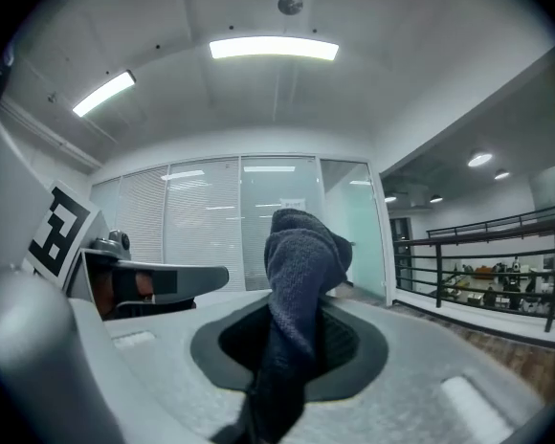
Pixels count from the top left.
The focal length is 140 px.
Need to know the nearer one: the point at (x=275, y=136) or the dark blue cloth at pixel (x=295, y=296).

Looks like the dark blue cloth at pixel (x=295, y=296).

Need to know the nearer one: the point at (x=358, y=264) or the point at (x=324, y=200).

Looks like the point at (x=324, y=200).

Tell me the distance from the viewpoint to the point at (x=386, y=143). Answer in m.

It's about 1.92 metres away.

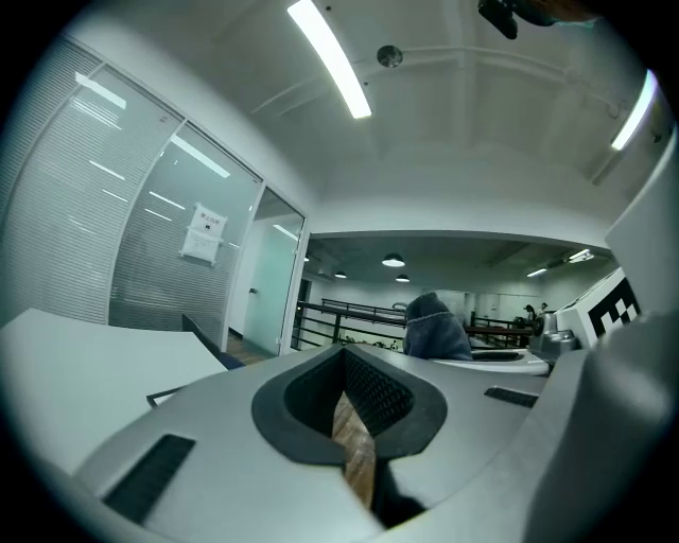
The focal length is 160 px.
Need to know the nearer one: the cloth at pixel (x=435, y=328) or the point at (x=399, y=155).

Looks like the cloth at pixel (x=435, y=328).

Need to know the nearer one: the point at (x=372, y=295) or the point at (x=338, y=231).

Looks like the point at (x=338, y=231).

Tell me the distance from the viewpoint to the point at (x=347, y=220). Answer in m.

It's about 2.64 metres away.

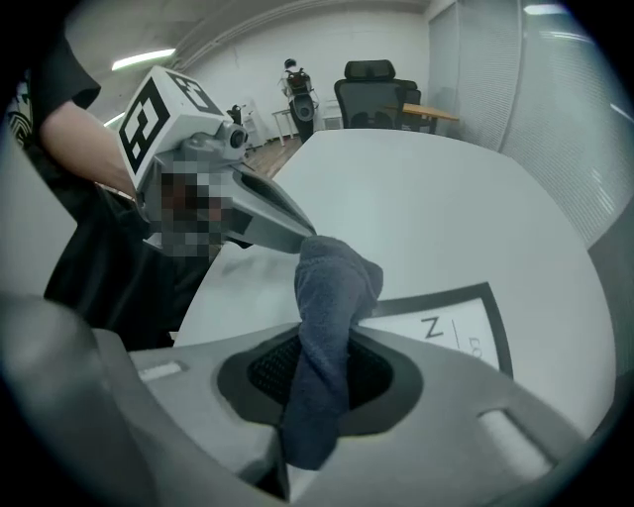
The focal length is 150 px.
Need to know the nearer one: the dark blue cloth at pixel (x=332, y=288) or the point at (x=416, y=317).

Looks like the dark blue cloth at pixel (x=332, y=288).

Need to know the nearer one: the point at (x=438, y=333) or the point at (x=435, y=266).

Looks like the point at (x=438, y=333).

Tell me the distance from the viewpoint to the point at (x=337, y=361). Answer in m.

It's about 0.07 metres away.

